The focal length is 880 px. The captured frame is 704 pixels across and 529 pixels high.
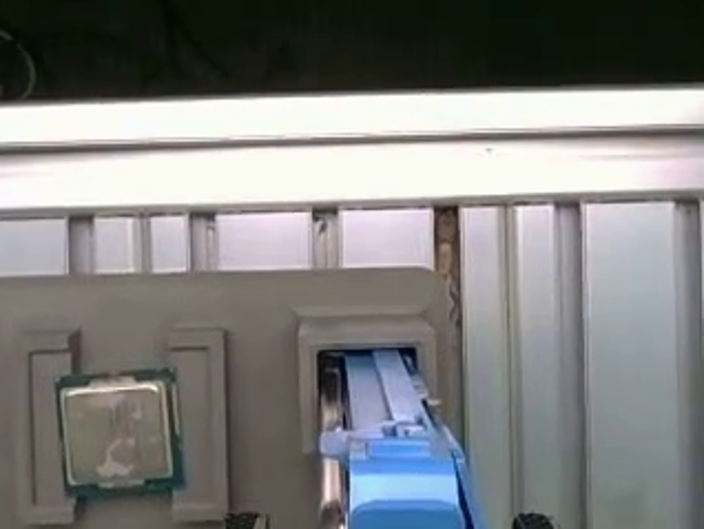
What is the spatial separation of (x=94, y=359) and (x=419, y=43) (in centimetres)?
90.2

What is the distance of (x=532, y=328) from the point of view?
0.291 meters

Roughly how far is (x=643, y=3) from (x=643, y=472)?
0.954 meters

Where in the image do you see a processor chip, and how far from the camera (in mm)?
(120, 434), 269 mm

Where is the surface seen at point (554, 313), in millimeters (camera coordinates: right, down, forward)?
(67, 16, 291)

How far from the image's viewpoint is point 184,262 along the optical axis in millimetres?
285

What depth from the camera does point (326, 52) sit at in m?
1.105

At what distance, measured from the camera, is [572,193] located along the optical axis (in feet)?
0.945

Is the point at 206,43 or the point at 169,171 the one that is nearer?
the point at 169,171

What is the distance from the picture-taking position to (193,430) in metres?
0.273

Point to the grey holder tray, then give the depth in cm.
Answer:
(240, 315), 28.0 cm

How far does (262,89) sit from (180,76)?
106mm

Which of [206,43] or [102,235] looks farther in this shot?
[206,43]

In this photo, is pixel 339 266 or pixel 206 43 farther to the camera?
pixel 206 43

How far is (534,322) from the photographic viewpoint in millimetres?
291

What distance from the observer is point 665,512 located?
0.296m

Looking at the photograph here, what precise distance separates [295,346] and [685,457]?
0.135 meters

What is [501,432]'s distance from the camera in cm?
29.3

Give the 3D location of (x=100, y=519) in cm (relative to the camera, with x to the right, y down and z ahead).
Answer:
(-8.0, 8.1, 28.3)
